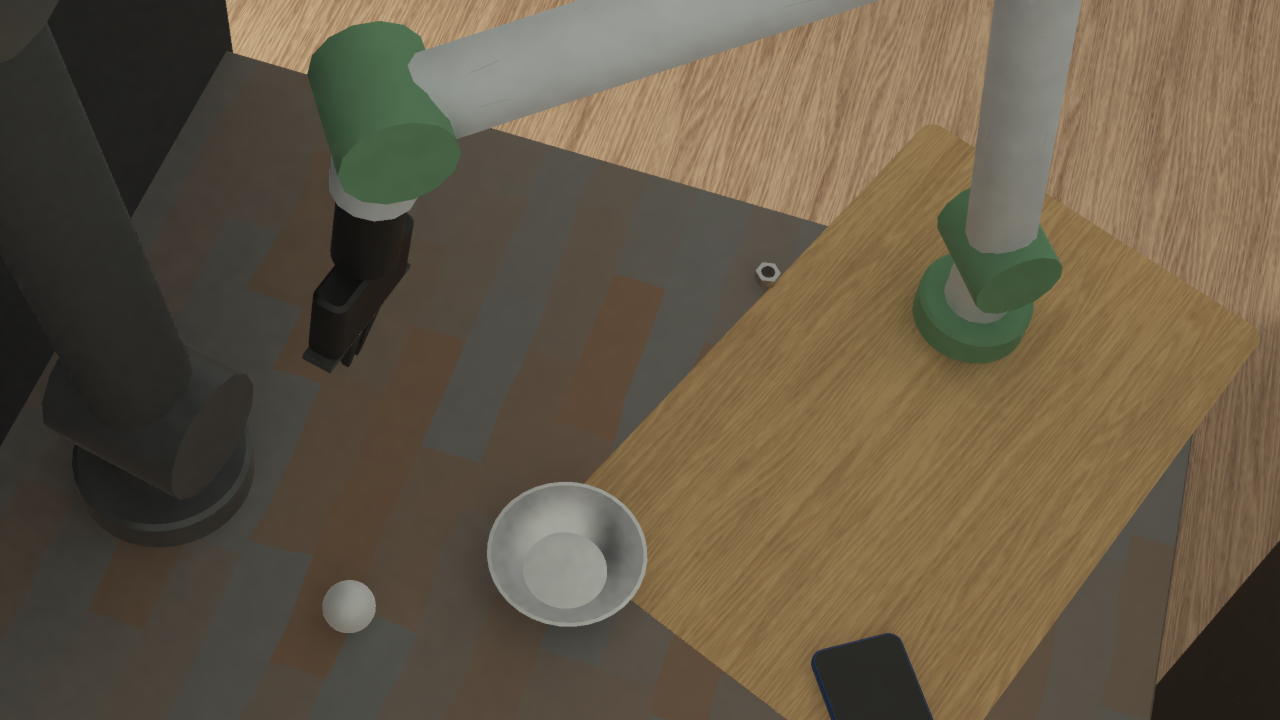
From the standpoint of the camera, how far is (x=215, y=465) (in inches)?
54.44

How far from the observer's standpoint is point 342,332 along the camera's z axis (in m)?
1.237

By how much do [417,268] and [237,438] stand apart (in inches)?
10.01

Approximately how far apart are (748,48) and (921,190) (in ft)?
3.655

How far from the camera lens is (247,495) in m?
1.443

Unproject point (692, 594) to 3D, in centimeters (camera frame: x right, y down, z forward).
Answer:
(4.1, 18.4, 143.6)

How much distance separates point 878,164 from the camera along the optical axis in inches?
104.05

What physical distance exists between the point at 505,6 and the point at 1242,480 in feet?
4.107

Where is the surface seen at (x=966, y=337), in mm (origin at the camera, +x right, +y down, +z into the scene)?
(276, -19, 1549)

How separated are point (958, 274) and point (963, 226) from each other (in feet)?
0.169

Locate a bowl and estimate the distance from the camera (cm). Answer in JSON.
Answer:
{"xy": [567, 554], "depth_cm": 144.0}

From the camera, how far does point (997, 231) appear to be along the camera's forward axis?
1443 millimetres

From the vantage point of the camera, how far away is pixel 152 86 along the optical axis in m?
1.540

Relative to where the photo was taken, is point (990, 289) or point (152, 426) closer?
point (152, 426)

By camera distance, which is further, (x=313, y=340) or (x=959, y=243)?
(x=959, y=243)

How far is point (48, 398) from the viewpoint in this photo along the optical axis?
1.328 m

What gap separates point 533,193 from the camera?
5.357 feet

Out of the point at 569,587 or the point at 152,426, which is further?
the point at 569,587
